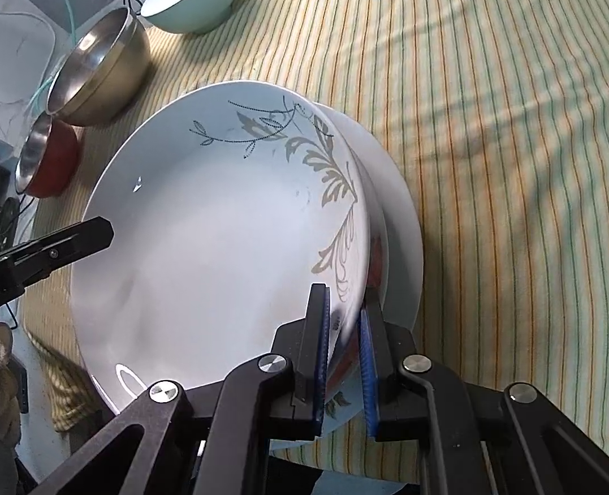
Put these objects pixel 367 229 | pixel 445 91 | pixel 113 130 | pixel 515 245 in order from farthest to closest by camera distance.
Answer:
pixel 113 130 > pixel 445 91 > pixel 515 245 > pixel 367 229

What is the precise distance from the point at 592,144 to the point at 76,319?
30.8cm

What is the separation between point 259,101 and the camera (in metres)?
0.161

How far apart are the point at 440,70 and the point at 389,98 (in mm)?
39

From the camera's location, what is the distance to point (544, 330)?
139 millimetres

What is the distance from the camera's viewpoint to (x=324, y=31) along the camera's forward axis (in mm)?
236

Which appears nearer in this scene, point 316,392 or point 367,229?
point 316,392

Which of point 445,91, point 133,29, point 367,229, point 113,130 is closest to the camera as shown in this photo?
point 367,229

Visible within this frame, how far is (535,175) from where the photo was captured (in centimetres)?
15.5

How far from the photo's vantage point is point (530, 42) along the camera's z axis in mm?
167

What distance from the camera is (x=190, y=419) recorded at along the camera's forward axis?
0.069 metres

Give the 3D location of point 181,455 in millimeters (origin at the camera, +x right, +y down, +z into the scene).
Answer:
(-28, 46, 64)

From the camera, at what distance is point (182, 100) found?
17.8cm

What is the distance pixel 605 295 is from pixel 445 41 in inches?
7.38

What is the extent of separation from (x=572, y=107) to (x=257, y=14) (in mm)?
281

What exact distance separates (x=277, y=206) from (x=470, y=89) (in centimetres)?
13.6

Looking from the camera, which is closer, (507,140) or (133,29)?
(507,140)

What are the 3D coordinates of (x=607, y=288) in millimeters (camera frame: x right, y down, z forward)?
(151, 25, 128)

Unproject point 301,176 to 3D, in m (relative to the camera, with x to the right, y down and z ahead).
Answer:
(-0.001, -0.033, 0.160)

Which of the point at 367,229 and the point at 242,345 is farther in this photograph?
the point at 242,345

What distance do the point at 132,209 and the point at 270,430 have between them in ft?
0.566

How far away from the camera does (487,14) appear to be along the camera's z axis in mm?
184

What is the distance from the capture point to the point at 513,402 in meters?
0.062
